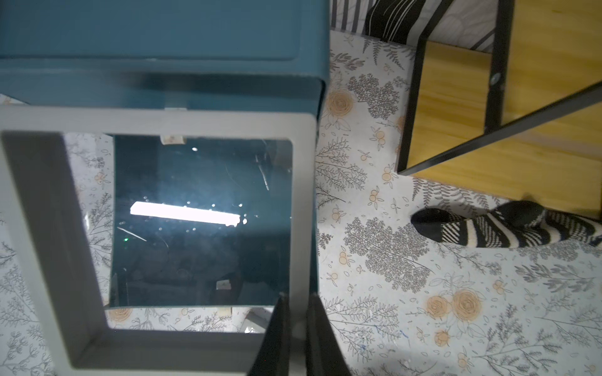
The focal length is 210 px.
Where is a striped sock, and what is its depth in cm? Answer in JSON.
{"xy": [505, 225], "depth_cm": 29.0}
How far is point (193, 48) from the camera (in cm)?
9.5
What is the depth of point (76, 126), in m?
0.079
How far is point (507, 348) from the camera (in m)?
0.288
